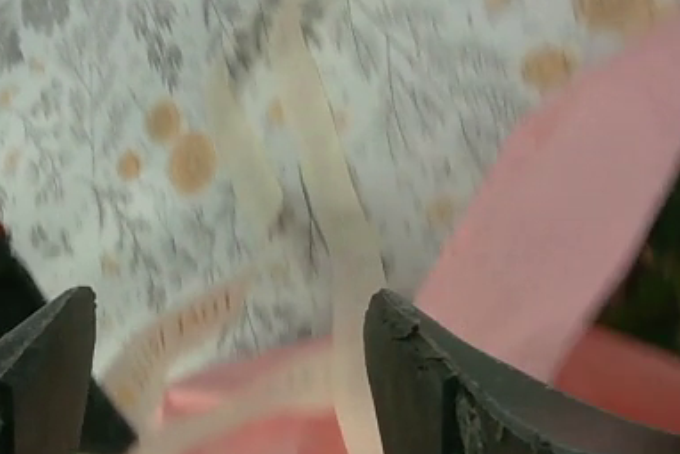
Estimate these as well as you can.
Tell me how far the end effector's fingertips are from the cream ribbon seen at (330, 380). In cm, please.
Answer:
I estimate 15.8 centimeters.
